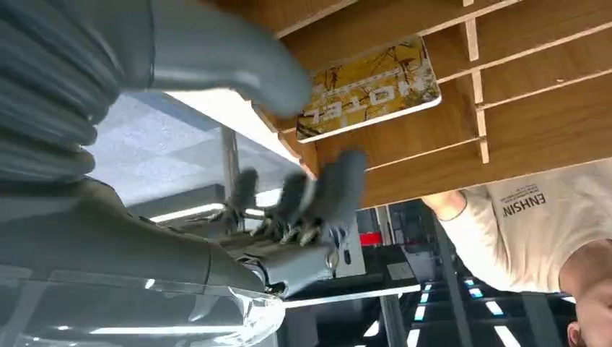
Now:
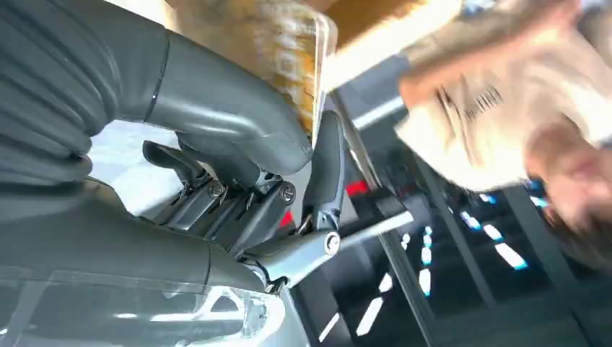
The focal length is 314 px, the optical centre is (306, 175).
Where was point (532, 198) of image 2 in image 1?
hidden
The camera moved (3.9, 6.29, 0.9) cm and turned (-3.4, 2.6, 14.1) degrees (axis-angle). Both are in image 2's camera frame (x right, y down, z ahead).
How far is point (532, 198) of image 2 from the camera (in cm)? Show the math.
Same point in image 1: hidden, so can't triangulate
Depth by eye ≈ 277.1 cm
